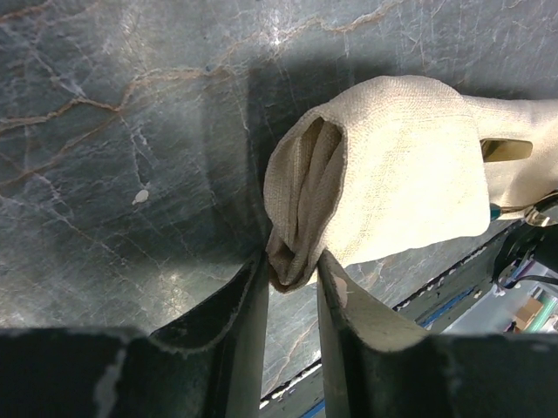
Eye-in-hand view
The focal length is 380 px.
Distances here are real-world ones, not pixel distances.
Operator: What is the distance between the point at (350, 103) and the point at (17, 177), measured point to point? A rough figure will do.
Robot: about 9 cm
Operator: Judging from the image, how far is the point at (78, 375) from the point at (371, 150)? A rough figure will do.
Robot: about 10 cm
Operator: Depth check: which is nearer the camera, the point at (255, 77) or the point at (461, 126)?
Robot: the point at (255, 77)
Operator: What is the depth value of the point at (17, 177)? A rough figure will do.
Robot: about 9 cm
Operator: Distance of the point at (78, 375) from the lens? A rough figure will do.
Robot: about 3 cm
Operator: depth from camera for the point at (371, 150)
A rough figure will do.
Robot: about 12 cm
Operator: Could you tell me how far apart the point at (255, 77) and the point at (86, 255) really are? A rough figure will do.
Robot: about 7 cm
